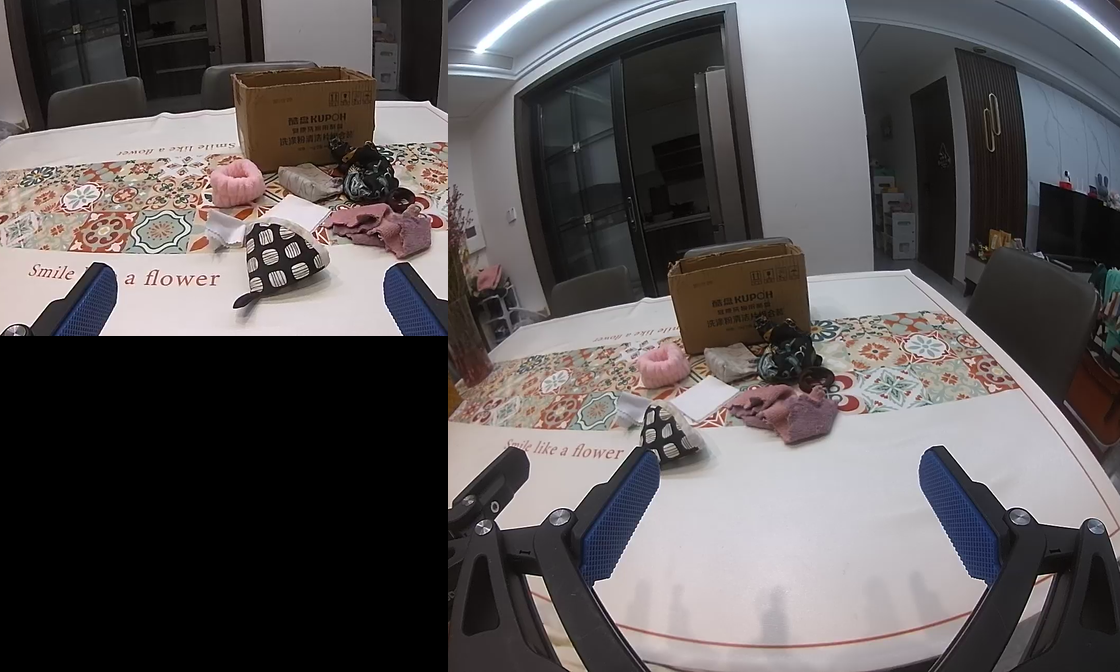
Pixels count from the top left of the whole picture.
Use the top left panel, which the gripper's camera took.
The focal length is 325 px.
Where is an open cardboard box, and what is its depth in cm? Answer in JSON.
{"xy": [304, 115], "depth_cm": 52.0}
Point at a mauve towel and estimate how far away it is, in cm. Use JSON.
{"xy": [386, 228], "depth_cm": 36.5}
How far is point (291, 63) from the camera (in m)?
0.968
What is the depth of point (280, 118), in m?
0.516
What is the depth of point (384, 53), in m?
3.444
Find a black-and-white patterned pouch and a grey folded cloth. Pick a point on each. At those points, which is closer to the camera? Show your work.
Black-and-white patterned pouch: pixel (283, 255), depth ≈ 33.2 cm
Grey folded cloth: pixel (309, 182), depth ≈ 46.9 cm
Depths: 33.2 < 46.9
Answer: black-and-white patterned pouch
